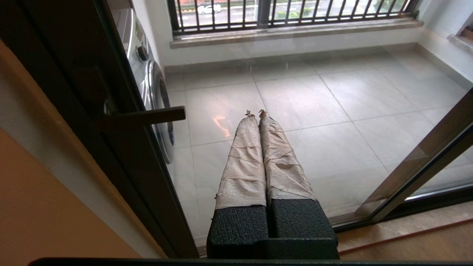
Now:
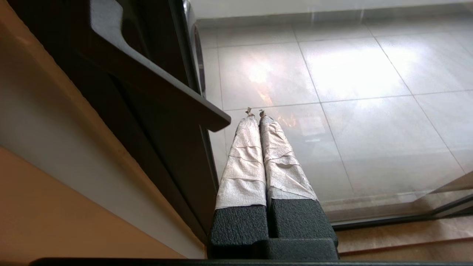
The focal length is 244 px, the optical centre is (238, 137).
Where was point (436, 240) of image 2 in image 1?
[376, 241]
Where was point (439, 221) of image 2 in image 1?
[378, 225]
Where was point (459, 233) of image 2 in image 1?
[393, 233]
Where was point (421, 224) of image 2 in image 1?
[364, 229]
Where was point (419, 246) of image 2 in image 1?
[363, 248]
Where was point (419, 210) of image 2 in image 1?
[360, 217]
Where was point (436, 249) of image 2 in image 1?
[377, 250]
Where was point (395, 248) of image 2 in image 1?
[345, 253]
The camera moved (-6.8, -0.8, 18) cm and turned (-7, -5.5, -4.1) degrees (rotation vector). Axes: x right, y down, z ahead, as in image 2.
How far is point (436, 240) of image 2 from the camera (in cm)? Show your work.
Same point in image 1: (376, 241)
Lens distortion: small
With the camera's turn undone = (376, 241) rotated by (7, 5.5, 4.1) degrees = (394, 223)
Shift in x = 394 - 436 = -42 px
Pixels from centre = 394 - 238 = 156 px
Depth = (focal length * move right - pixels from centre * move ahead) / shift = (244 * (-6.8) - 156 * 18) / (-42) = (-1659.2 - 2808) / (-42) = -4467.2 / (-42) = 106.4 cm
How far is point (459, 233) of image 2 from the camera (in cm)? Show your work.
Same point in image 1: (393, 233)
Lens distortion: small
With the camera's turn undone = (393, 233) rotated by (7, 5.5, 4.1) degrees = (414, 217)
Shift in x = 414 - 459 = -45 px
Pixels from centre = 414 - 238 = 176 px
Depth = (focal length * move right - pixels from centre * move ahead) / shift = (244 * (-6.8) - 176 * 18) / (-45) = (-1659.2 - 3168) / (-45) = -4827.2 / (-45) = 107.3 cm
